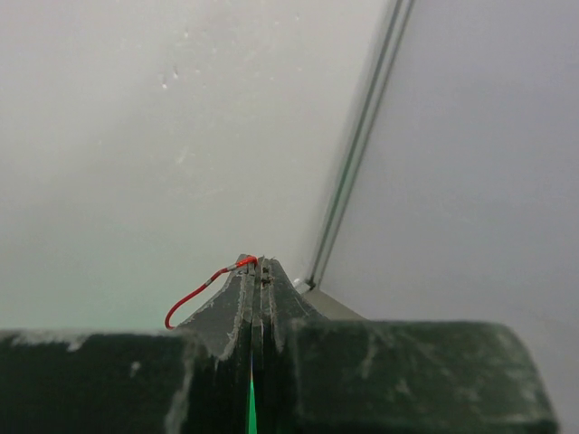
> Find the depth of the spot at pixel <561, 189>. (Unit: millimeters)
614 millimeters
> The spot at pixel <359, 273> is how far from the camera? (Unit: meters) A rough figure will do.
0.86 meters
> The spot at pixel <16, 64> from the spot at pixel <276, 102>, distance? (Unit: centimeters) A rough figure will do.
31 centimeters
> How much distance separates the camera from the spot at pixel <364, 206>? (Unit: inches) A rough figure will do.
32 inches
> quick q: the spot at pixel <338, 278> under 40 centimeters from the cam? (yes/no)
No
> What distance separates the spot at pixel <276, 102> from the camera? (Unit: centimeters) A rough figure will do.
50 centimeters
